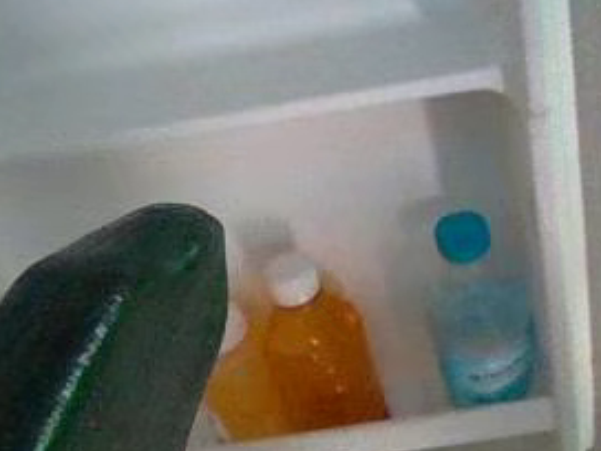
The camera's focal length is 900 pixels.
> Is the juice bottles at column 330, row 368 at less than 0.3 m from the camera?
no
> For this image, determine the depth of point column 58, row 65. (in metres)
0.48 m
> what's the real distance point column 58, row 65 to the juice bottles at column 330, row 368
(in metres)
0.23 m
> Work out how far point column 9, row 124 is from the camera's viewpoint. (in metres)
0.46 m
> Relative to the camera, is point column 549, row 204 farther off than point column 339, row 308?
no
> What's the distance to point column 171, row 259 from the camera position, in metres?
0.09 m
